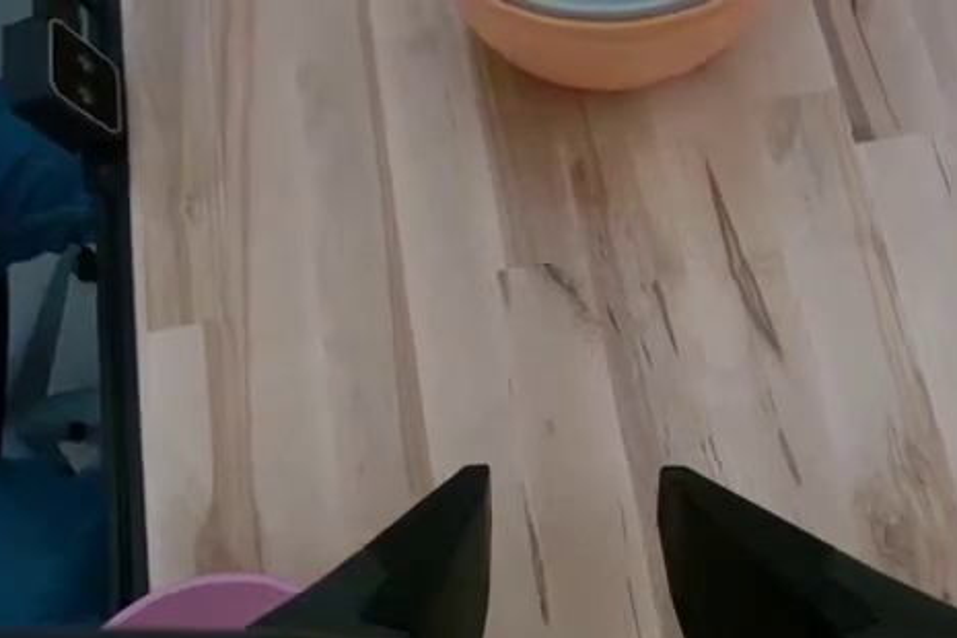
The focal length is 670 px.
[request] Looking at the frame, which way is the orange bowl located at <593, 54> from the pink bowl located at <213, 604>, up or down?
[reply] Up.
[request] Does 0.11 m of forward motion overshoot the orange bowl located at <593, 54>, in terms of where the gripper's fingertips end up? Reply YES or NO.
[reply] NO.
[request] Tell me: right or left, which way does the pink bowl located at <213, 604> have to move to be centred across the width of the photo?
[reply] Right.
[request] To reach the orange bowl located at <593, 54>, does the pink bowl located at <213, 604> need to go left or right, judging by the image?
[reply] Right.
